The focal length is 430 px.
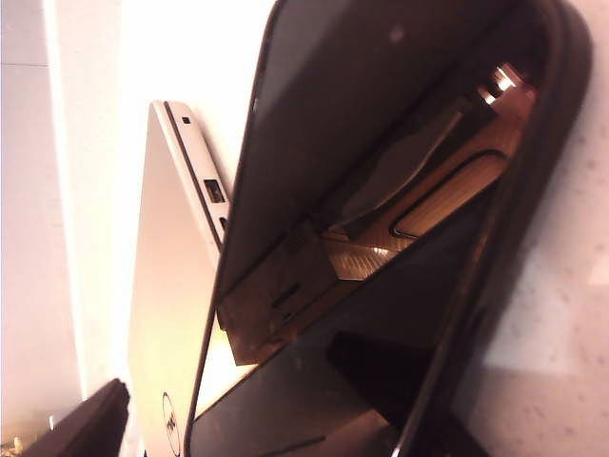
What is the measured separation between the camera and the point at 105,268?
58.3 centimetres

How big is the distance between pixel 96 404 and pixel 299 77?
0.09m

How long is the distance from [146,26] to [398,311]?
26.3 centimetres

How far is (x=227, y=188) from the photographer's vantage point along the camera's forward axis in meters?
0.19

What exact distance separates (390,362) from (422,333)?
1.2 cm

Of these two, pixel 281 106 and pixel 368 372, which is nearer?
pixel 368 372

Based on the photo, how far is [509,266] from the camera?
2.73 inches

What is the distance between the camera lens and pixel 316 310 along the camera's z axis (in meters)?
0.11

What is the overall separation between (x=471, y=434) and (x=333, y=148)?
65 millimetres

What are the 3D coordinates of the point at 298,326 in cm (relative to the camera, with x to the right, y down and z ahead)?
(-0.3, 2.7, 11.9)

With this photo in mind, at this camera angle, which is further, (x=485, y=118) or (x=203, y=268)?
(x=203, y=268)

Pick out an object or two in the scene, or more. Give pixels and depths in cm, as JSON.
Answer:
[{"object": "dark screen", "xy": [381, 190], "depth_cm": 8.9}]

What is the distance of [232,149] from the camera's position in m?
0.18

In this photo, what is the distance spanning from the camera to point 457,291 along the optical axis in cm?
7.5

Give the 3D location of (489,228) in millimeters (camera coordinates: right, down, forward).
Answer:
(28, 0, 68)

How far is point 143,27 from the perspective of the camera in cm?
28.0

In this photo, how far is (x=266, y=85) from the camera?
121 millimetres

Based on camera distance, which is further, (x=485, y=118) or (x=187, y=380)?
(x=187, y=380)
